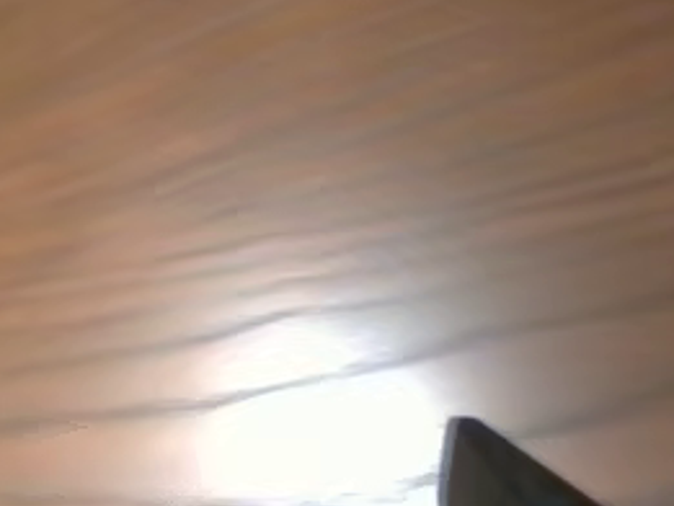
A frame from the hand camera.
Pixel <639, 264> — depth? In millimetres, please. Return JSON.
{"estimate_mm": 189}
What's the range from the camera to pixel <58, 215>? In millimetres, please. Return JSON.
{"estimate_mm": 205}
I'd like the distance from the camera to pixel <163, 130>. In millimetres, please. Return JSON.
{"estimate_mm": 194}
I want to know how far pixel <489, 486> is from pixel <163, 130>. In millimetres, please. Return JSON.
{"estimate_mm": 133}
